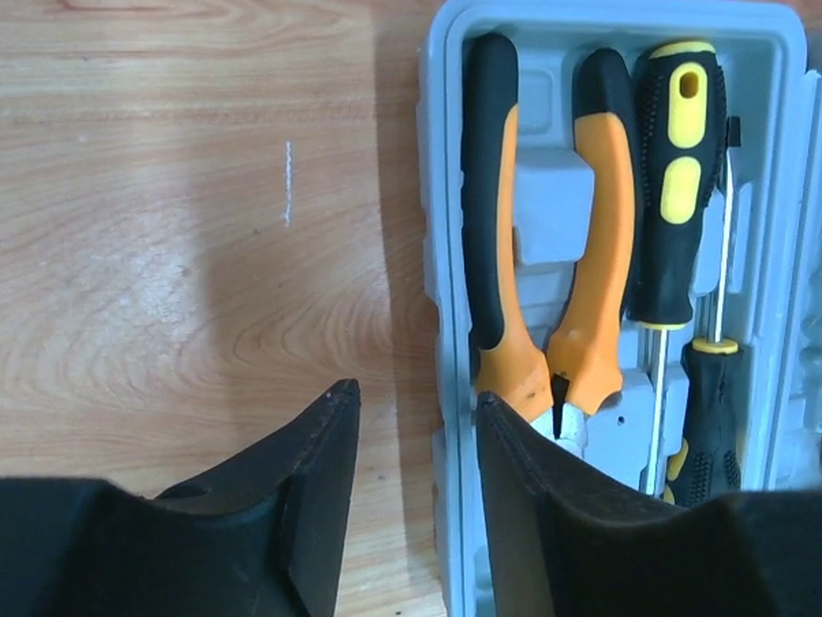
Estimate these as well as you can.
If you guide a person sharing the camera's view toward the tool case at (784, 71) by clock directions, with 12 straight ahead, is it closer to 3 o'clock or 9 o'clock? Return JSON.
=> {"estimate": "3 o'clock"}
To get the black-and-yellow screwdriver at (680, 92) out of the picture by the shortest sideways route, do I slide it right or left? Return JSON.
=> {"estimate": "right"}
